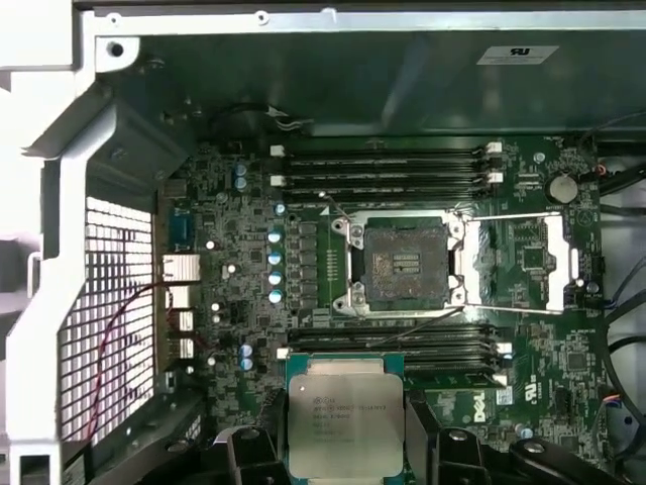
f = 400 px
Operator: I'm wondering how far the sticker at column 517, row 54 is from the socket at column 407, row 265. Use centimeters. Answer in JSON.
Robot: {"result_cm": 14.7}
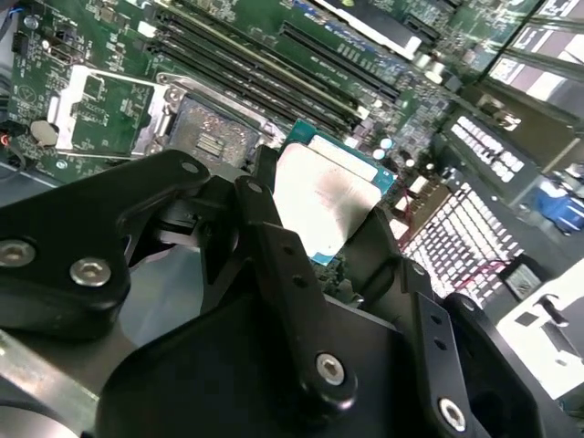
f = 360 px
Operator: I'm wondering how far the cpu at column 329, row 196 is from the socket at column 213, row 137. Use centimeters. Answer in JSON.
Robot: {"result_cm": 15.0}
